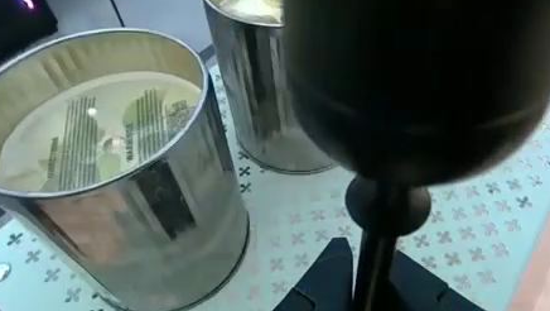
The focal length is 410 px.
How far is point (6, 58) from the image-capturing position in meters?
2.021

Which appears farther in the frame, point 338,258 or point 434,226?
point 434,226

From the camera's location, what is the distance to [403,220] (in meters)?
0.066

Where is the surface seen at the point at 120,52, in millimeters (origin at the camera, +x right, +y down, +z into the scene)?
(-57, -38, 159)

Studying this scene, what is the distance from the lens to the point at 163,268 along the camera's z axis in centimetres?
14.7

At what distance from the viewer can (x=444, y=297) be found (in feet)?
0.218

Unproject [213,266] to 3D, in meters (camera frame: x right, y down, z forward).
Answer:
(-0.024, 0.045, 0.166)

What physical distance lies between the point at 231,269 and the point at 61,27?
227.3 cm

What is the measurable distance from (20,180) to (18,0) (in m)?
2.253

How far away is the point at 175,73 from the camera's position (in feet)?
0.494

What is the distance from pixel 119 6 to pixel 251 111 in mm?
2194

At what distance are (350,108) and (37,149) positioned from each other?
0.127 metres

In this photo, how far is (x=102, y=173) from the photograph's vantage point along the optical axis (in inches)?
5.27

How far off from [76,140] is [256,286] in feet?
0.299

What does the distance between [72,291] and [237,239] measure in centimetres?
7.8

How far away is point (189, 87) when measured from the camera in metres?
0.142

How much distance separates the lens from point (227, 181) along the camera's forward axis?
15.4cm

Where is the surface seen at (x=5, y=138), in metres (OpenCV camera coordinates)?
(-0.088, -0.005, 0.143)

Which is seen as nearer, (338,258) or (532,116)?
(532,116)

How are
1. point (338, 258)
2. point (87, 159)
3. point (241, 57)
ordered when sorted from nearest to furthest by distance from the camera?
point (338, 258), point (87, 159), point (241, 57)

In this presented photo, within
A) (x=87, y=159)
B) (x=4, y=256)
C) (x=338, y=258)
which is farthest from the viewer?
(x=4, y=256)

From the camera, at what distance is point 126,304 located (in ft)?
0.542

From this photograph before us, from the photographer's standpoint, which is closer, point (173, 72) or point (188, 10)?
point (173, 72)
